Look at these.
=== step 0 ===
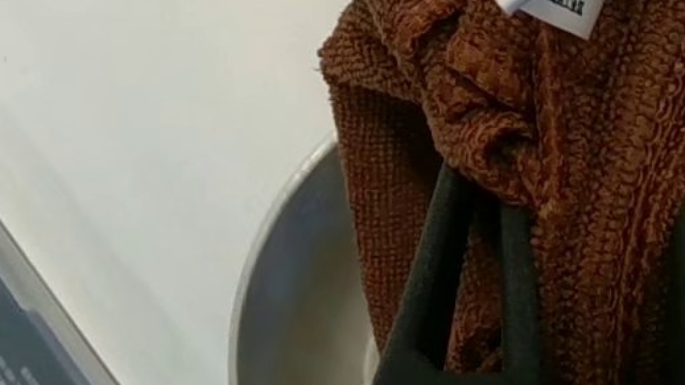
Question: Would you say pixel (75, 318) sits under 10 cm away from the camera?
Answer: No.

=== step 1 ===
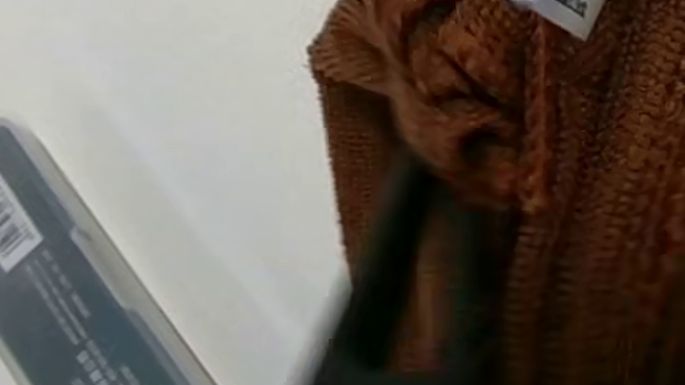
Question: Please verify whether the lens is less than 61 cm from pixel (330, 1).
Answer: Yes.

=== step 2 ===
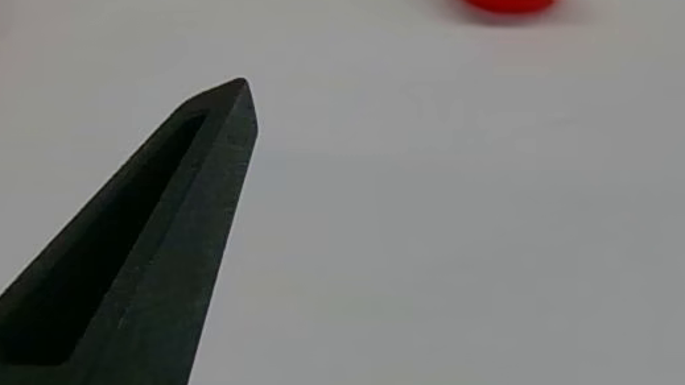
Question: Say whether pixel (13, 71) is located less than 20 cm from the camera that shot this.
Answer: No.

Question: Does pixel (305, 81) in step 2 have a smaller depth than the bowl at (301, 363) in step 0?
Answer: No.

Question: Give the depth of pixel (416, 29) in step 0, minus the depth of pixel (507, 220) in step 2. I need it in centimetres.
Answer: -12.4 cm.

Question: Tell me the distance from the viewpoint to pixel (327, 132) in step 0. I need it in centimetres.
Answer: 26.7 cm.

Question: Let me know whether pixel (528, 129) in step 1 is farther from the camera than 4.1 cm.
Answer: Yes.

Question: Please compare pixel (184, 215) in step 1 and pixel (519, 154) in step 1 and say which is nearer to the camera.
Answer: Pixel (519, 154) in step 1.

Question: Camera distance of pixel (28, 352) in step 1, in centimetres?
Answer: 24.7 cm.

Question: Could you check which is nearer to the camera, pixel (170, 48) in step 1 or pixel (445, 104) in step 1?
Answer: Pixel (445, 104) in step 1.

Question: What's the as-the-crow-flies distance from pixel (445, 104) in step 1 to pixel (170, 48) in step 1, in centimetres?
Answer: 20.1 cm.

